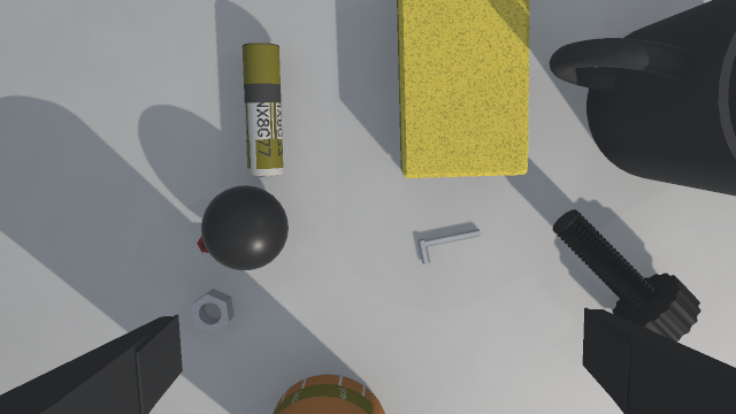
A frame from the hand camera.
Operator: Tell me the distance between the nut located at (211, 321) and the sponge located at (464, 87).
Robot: about 18.2 cm
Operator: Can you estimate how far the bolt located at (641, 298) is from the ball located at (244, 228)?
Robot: about 19.6 cm
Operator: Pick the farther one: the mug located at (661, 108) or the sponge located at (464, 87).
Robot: the sponge
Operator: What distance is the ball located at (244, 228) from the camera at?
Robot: about 24.9 cm
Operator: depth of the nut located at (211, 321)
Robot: about 29.5 cm
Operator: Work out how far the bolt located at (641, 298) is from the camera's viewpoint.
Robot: about 26.5 cm
